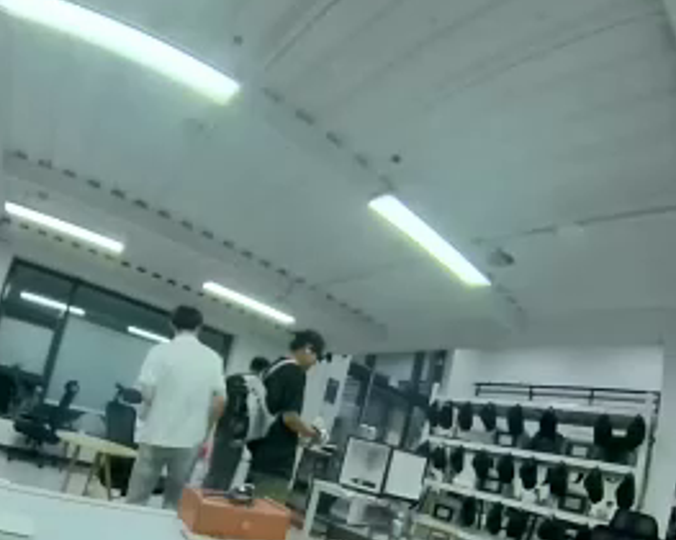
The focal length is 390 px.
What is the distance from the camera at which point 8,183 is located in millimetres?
3427

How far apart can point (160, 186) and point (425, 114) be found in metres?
2.323

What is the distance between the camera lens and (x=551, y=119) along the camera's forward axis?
6.916 ft

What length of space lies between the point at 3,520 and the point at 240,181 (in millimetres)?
3111

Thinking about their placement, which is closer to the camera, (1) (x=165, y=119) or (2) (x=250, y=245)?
(1) (x=165, y=119)

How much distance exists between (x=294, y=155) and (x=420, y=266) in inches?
65.15

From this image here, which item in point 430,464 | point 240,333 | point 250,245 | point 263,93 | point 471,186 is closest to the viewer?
point 263,93

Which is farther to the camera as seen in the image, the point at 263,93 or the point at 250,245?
the point at 250,245

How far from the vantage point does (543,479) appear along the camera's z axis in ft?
9.299

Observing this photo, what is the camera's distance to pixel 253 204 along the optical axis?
3527 mm

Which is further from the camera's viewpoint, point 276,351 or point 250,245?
point 276,351

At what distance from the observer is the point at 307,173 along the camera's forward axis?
3026mm

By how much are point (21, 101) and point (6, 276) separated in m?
2.755

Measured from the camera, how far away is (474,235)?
3.242 meters

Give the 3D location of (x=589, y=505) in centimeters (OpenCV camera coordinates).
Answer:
(215.2, 168.2, 256.6)

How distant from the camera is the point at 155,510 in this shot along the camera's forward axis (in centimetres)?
72.2

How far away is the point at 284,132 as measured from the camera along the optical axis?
2441 millimetres

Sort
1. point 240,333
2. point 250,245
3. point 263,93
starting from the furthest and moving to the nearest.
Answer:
point 240,333, point 250,245, point 263,93

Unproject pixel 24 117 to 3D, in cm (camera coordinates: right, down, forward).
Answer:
(-234.4, -143.1, 262.7)

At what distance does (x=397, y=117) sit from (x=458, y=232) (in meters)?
1.211

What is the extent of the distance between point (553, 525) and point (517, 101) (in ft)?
9.992

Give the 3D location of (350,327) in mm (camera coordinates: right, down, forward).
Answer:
(185, 769, 5357)

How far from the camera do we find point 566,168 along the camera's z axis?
2.364 m
